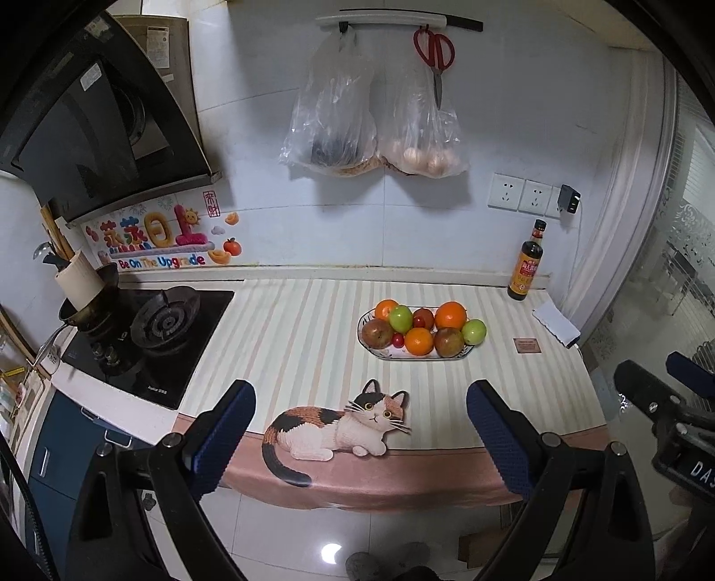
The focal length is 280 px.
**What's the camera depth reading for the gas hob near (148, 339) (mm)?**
I'd say 590 mm.

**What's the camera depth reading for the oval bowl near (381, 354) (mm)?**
I'd say 583 mm.

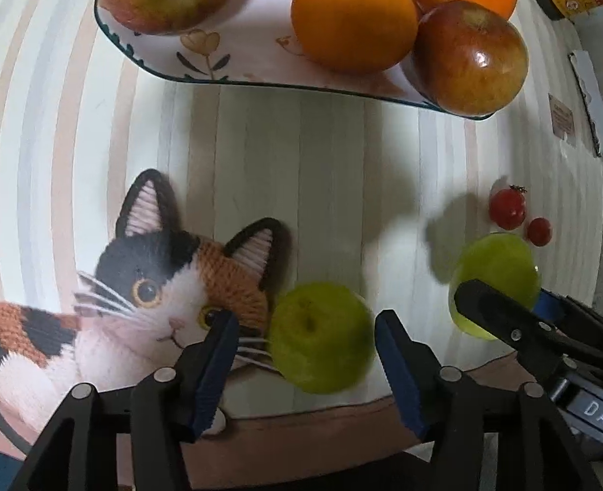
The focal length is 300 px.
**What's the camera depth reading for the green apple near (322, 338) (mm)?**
I'd say 112 mm.

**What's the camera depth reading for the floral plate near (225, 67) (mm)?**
I'd say 119 mm.

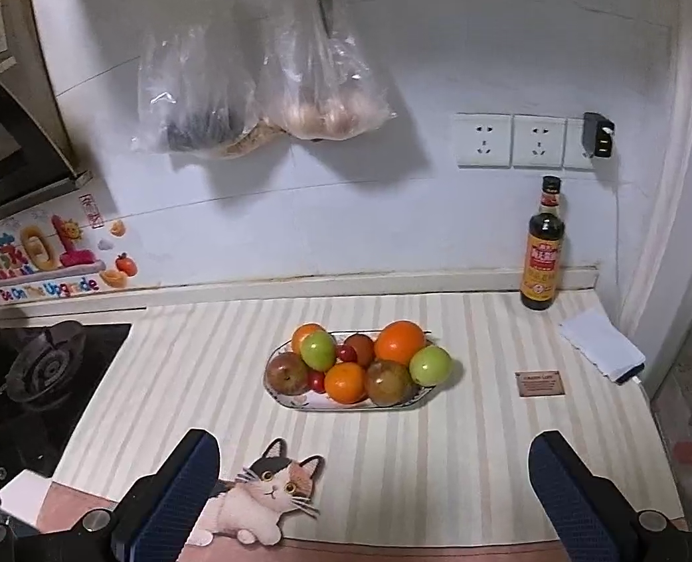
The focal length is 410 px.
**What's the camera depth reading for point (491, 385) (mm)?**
I'd say 577 mm.

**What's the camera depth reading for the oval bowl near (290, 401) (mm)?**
I'd say 592 mm.

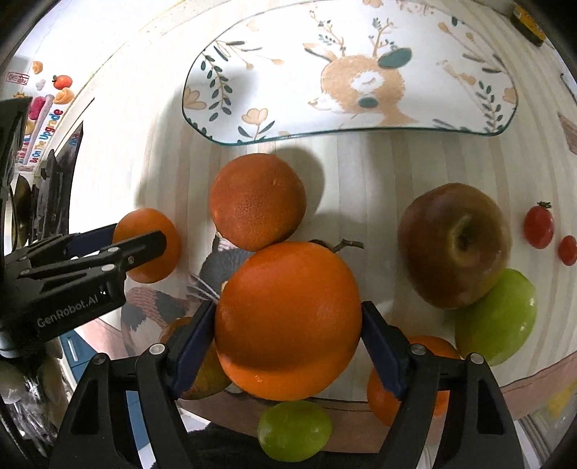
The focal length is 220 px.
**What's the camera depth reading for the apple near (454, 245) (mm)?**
I'd say 72 mm.

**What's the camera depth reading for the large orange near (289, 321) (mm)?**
I'd say 78 mm.

